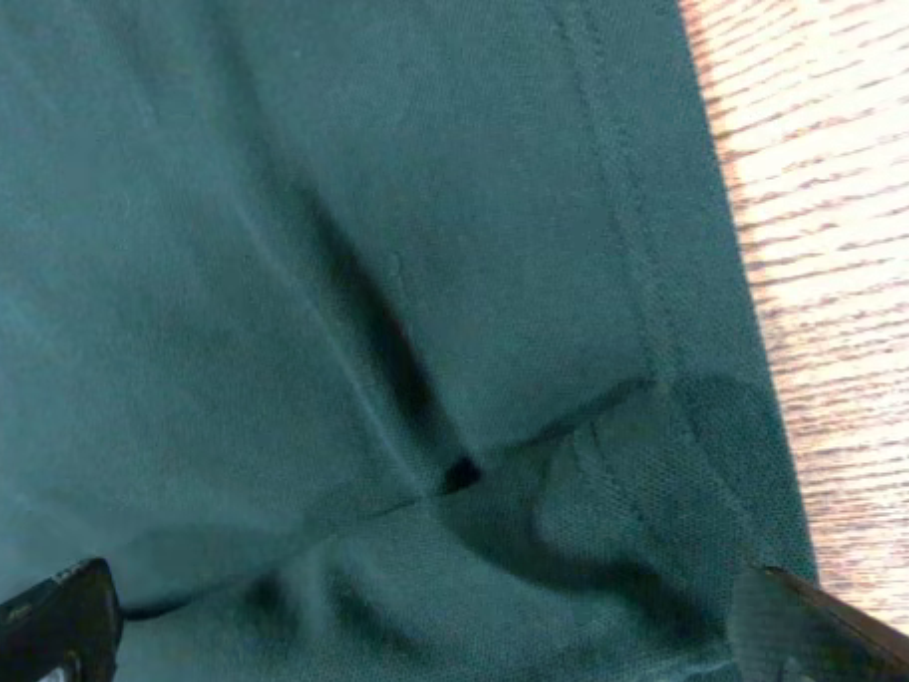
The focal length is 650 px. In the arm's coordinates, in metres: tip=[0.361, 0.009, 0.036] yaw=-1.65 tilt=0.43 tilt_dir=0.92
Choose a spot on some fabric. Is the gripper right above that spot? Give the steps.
Fabric: pixel (284, 330)
Going straight down, the gripper lands at: (517, 483)
Offset right in the image ≈ -0.056 m
Offset up in the image ≈ 0.029 m
Image right, in the arm's axes = (cos(yaw), sin(yaw)) = (cos(-1.65), sin(-1.65)) = (-0.079, -0.997)
Image up, in the arm's axes = (-sin(yaw), cos(yaw)) = (0.997, -0.079)
Move = offset right × image right + offset up × image up = -0.056 × (-0.079, -0.997) + 0.029 × (0.997, -0.079) = (0.033, 0.054) m
Goal = tip + move = (0.361, 0.009) + (0.033, 0.054) = (0.394, 0.063) m
Length of the move = √(0.033² + 0.054²) = 0.063 m
Lined up (within 0.02 m)? 0.063 ≥ 0.02, so no
